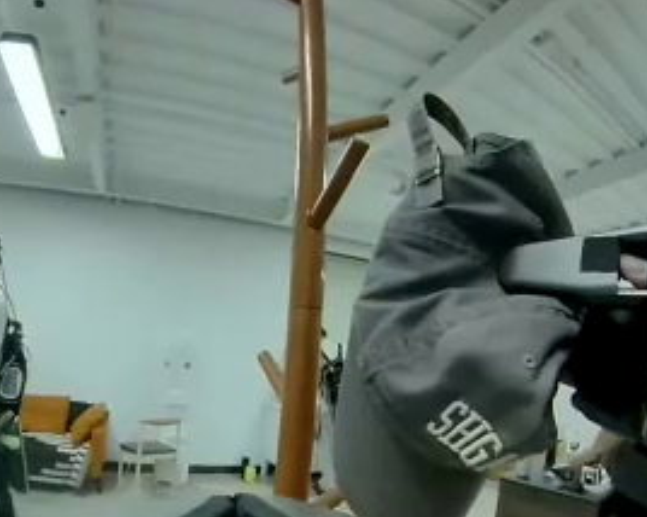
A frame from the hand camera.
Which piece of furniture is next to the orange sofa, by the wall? A chair
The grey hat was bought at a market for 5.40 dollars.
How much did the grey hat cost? 5.40 dollars
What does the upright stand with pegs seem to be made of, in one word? Wood
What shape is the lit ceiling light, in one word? Rectangular
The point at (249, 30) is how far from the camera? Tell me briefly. Roughly 7.9ft from the viewpoint.
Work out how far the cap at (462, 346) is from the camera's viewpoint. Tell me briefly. The depth is 0.7ft.
